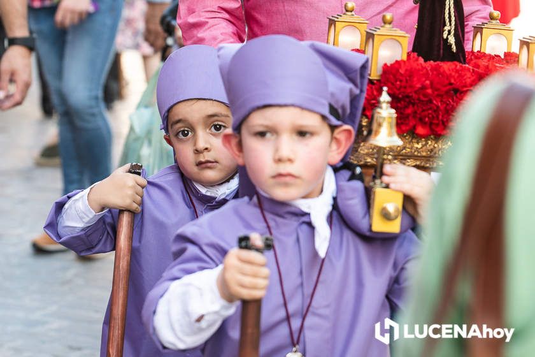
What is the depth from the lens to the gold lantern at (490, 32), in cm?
610.2
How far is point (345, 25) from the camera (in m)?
5.590
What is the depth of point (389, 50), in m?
5.191
